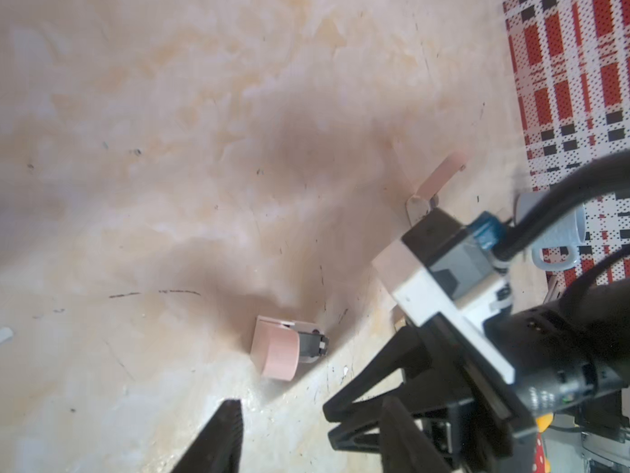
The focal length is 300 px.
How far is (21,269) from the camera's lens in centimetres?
13.7

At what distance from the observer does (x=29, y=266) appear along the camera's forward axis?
0.456 feet

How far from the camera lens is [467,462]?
17.5cm

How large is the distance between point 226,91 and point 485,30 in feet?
1.719

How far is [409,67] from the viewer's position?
0.364 metres

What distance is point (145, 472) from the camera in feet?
0.534

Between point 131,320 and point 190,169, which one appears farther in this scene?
point 190,169

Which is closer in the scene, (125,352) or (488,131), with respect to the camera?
(125,352)

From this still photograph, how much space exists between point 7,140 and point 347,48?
0.262m

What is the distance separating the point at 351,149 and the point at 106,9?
0.195 metres

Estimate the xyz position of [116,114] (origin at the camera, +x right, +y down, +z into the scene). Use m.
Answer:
(-0.108, -0.062, 0.167)

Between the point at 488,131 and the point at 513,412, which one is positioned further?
the point at 488,131

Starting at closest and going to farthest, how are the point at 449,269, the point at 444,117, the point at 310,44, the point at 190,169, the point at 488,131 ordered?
the point at 449,269 → the point at 190,169 → the point at 310,44 → the point at 444,117 → the point at 488,131

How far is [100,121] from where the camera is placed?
0.161 metres

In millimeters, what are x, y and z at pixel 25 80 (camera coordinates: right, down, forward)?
(-136, -68, 143)

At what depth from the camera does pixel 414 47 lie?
1.227 feet

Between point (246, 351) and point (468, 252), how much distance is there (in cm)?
15.0

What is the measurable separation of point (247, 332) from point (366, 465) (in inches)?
6.96

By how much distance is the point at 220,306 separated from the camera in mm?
197

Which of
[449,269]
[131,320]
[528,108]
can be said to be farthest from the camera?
[528,108]

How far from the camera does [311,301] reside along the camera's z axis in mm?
246

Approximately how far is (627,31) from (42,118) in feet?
2.707

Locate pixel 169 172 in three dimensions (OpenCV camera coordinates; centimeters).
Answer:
(-8.7, -3.5, 18.3)
